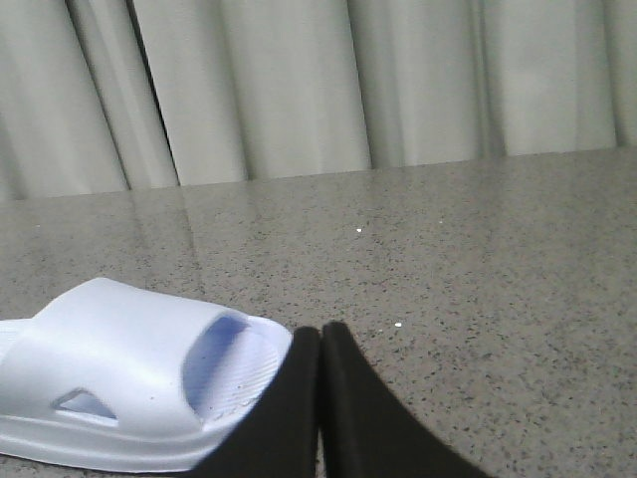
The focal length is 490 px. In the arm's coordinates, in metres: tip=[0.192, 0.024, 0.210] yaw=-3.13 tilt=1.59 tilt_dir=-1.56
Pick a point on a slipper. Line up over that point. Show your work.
Slipper: at (130, 382)
Going straight down, the gripper lands: below the image
Error right in the image ≈ -0.091 m
Error up in the image ≈ 0.079 m
Image right, in the arm's axes = (cos(yaw), sin(yaw)) = (cos(-3.13), sin(-3.13)) = (-1.000, -0.012)
Image up, in the arm's axes = (-sin(yaw), cos(yaw)) = (0.012, -1.000)
Move = error right · image right + error up · image up = -0.091 · (-1.000, -0.012) + 0.079 · (0.012, -1.000) = (0.092, -0.078) m
New position = tip + move = (0.192, 0.024) + (0.092, -0.078) = (0.284, -0.054) m
Length of the move = √(0.092² + (-0.078)²) = 0.121 m
Already lined up (within 0.02 m)? 0.121 ≥ 0.02, so no
